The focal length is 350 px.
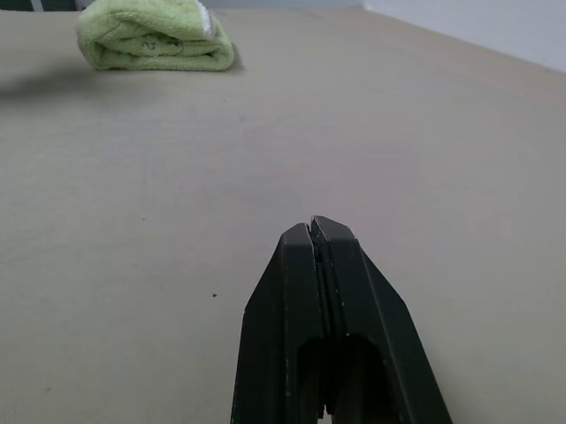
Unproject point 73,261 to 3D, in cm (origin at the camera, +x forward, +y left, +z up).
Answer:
(16.0, 9.5, -2.4)

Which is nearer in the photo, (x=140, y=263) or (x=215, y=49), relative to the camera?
(x=140, y=263)

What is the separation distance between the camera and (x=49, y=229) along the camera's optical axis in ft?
0.58

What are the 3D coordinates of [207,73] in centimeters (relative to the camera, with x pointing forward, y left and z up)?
(37.6, 7.7, 14.8)

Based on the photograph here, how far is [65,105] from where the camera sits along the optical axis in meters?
0.29

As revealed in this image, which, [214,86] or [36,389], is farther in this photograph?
[214,86]

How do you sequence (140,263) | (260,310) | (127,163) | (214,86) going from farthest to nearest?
(214,86) → (127,163) → (140,263) → (260,310)

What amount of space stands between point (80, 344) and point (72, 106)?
233mm

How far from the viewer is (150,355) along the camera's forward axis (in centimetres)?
12.3

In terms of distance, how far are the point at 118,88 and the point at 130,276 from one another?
241mm

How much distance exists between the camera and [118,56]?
1.167ft

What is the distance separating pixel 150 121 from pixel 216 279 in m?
0.17

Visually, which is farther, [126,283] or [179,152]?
[179,152]

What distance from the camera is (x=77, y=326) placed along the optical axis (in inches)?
5.31

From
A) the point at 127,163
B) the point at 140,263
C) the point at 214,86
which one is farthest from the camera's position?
the point at 214,86

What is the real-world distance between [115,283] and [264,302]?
0.11m

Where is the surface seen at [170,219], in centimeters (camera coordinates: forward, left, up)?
(18.4, 5.7, -0.4)

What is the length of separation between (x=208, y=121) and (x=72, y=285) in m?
0.17

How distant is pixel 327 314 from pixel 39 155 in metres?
0.24

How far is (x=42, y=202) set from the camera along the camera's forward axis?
19.1 centimetres

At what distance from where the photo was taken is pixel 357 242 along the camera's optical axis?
0.249 feet

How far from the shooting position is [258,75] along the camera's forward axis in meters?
0.38

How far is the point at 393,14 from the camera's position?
2.526 feet
